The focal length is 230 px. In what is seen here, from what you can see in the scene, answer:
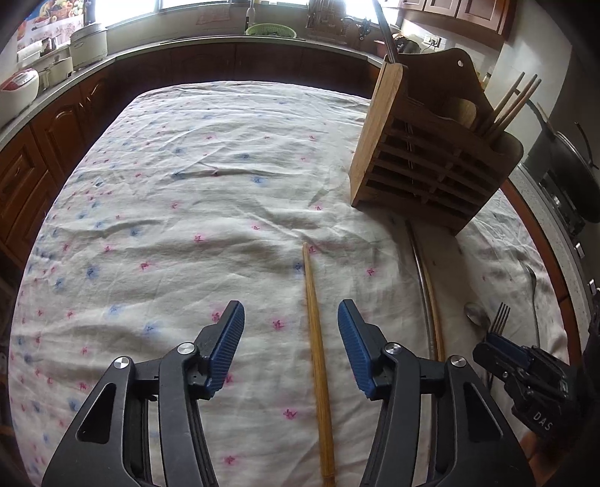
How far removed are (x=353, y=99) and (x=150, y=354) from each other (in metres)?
0.522

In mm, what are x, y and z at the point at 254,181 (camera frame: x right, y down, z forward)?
(-32, -61, 211)

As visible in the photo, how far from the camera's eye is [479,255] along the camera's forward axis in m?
0.209

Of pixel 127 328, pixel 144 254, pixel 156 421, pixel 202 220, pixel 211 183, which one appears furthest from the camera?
pixel 211 183

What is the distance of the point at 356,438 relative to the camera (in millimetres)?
102

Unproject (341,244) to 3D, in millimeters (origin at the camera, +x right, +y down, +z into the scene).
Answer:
(42, -1, 183)

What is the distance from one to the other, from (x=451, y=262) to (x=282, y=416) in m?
0.208

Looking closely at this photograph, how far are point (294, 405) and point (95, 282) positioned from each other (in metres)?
0.166

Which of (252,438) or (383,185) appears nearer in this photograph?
(252,438)

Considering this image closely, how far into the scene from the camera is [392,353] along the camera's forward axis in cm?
7.5

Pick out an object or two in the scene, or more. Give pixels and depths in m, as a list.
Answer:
- single bamboo chopstick (317, 356): 0.130 m
- flowered tablecloth (188, 210): 0.181 m

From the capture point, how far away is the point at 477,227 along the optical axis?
0.235m

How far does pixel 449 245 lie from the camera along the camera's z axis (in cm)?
20.8

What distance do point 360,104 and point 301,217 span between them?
0.355 m

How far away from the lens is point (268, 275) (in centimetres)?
16.0

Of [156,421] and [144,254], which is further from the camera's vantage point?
[144,254]

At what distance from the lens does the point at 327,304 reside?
0.153m

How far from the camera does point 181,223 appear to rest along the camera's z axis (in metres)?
0.172
